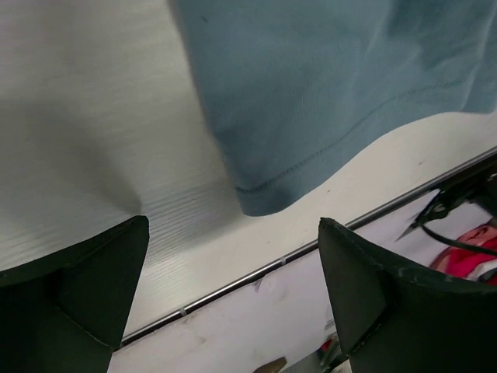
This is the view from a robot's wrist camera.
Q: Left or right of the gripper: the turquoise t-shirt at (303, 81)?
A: right
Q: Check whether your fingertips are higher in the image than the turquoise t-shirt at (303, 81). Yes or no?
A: No.
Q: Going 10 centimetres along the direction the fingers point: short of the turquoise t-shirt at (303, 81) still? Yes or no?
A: No.
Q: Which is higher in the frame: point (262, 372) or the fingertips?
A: The fingertips.
